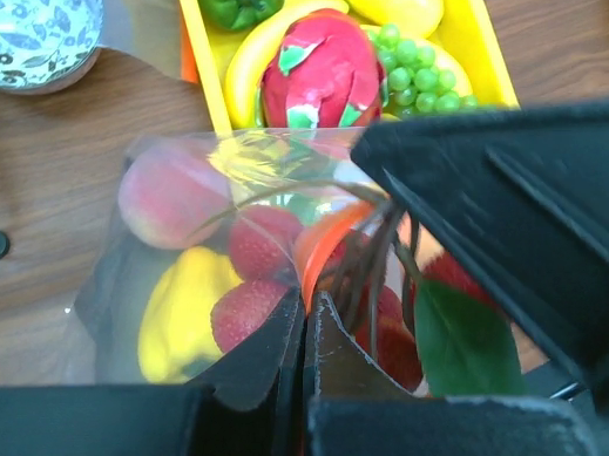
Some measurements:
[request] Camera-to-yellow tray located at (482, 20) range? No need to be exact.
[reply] 374mm
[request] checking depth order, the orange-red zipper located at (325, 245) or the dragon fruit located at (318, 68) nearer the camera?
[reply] the orange-red zipper
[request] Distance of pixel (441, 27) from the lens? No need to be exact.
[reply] 416mm
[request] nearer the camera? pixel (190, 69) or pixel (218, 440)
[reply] pixel (218, 440)
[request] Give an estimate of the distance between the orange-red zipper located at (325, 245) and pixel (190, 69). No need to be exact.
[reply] 286mm
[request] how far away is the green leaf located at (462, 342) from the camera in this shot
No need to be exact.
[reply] 141mm
